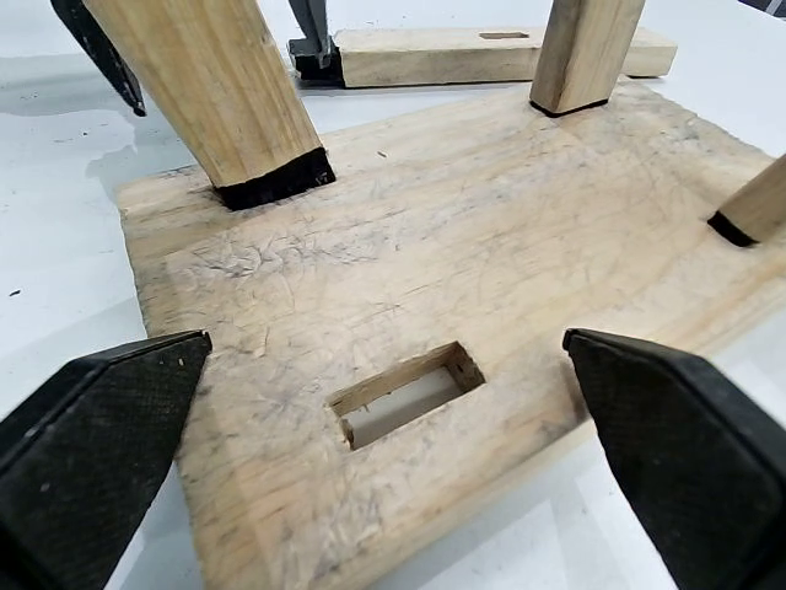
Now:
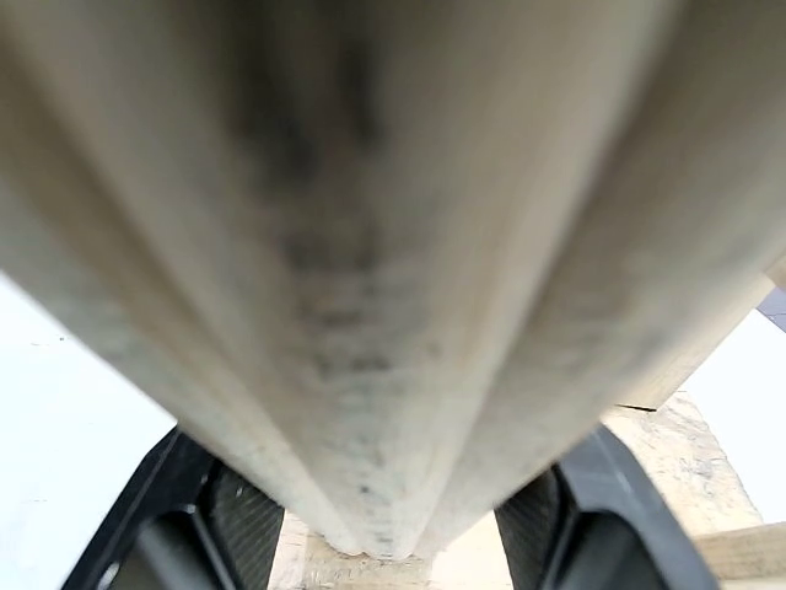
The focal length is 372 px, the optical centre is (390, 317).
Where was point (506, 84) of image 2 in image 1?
out of view
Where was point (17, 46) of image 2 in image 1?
out of view
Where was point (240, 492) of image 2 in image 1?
on the gripper
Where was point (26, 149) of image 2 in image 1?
out of view
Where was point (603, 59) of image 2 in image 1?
out of view
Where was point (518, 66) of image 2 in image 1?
out of view
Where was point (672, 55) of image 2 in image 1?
out of view
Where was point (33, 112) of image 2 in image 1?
out of view
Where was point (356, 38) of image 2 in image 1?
out of view
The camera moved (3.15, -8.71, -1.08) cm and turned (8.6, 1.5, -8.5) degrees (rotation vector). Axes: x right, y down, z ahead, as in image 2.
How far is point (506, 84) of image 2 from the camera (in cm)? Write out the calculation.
In image 1: out of view, so can't triangulate
Depth: about 3.1 cm
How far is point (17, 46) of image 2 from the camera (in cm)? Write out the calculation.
In image 1: out of view, so can't triangulate
Depth: about 3.1 cm
